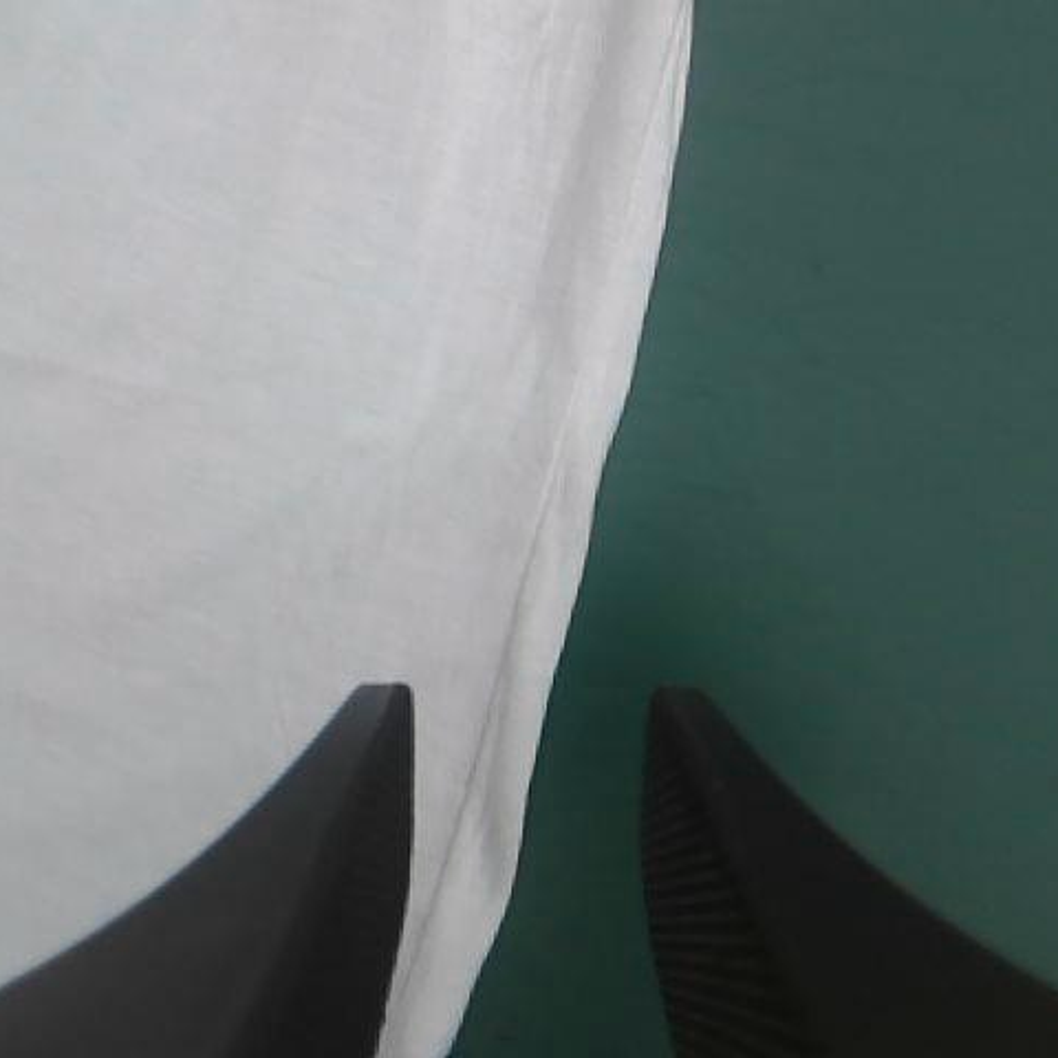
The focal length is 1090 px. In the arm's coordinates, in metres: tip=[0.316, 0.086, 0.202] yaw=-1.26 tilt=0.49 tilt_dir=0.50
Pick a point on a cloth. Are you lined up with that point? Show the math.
Cloth: at (225, 309)
Spot straight below the gripper: (571, 690)
Error right in the image ~ -0.081 m
Error up in the image ~ 0.085 m
Image right, in the arm's axes = (cos(yaw), sin(yaw)) = (cos(-1.26), sin(-1.26)) = (0.306, -0.952)
Image up, in the arm's axes = (-sin(yaw), cos(yaw)) = (0.952, 0.306)
Move = error right * image right + error up * image up = -0.081 * (0.306, -0.952) + 0.085 * (0.952, 0.306) = (0.056, 0.103) m
Target = tip + move = (0.316, 0.086) + (0.056, 0.103) = (0.372, 0.189) m
Length of the move = sqrt(0.056**2 + 0.103**2) = 0.117 m
Lined up (within 0.02 m)? 0.117 >= 0.02, so no
